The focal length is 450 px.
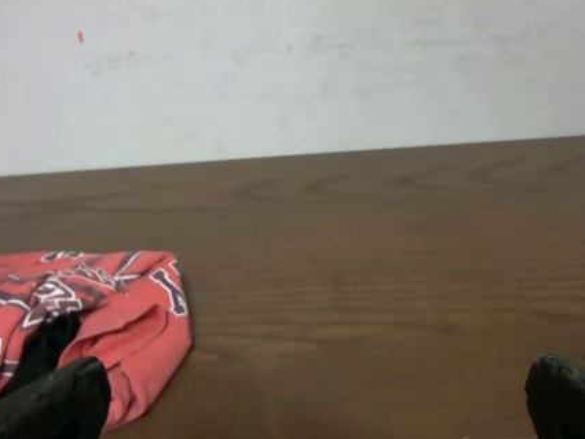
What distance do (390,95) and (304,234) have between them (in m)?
0.256

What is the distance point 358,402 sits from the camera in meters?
0.280

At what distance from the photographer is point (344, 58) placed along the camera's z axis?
1.846ft

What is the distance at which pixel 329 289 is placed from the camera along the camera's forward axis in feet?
1.229

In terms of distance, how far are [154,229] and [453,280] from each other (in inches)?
11.83

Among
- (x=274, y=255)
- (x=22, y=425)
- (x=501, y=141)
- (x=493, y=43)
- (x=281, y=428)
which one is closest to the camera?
(x=22, y=425)

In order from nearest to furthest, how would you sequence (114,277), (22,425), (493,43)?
(22,425), (114,277), (493,43)

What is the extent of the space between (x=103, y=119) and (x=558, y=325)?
55.3 cm

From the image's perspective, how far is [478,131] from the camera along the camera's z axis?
2.039ft

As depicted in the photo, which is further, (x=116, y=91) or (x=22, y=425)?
(x=116, y=91)

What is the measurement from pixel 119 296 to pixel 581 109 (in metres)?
0.647

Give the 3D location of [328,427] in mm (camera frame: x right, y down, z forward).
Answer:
(22, 125, 268)

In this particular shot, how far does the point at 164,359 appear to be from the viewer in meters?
0.297

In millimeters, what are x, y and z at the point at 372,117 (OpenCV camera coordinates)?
(109, -139, 603)

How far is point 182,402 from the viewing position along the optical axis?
0.951ft

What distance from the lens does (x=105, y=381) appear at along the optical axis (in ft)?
0.323

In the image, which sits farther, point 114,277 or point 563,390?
point 114,277

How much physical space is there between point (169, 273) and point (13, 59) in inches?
15.19

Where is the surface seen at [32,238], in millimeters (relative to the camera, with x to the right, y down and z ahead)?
(-265, 20, 472)

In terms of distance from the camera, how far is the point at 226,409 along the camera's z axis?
0.283 m

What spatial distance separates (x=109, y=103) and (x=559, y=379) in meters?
0.596

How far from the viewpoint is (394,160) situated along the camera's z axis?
58.9cm
